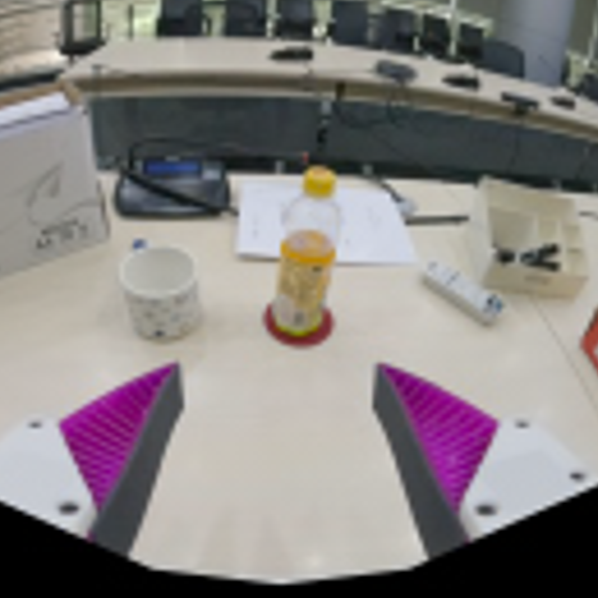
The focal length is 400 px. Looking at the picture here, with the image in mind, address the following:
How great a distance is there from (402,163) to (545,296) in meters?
1.60

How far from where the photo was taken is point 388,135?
1.90 meters

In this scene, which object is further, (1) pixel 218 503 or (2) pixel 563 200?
(2) pixel 563 200

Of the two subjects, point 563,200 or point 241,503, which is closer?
point 241,503

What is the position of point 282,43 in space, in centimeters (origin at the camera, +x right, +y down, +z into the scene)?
(-8.7, -153.5, 208.8)

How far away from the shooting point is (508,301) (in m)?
0.60

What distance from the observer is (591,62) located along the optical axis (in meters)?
5.48

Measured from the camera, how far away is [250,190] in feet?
2.36

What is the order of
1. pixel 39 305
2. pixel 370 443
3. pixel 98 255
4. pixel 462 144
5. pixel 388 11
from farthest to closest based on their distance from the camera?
1. pixel 388 11
2. pixel 462 144
3. pixel 98 255
4. pixel 39 305
5. pixel 370 443

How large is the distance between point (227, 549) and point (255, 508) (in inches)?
2.09

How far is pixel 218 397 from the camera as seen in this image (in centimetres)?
43.5

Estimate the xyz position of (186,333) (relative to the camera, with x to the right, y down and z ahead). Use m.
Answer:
(-0.138, 0.046, 0.485)

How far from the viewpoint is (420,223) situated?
0.74 metres

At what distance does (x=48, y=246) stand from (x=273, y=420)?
1.369ft

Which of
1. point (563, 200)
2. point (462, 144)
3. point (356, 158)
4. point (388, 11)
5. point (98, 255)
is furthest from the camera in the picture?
point (388, 11)

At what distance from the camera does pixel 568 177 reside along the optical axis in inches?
95.09

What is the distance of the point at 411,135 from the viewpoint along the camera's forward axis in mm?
1869

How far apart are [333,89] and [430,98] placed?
1.614ft

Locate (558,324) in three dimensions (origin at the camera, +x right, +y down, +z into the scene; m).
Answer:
(0.429, 0.064, 0.566)

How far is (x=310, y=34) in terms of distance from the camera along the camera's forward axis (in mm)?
4140

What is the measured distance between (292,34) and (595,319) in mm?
4876

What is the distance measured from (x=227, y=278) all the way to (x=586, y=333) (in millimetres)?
572
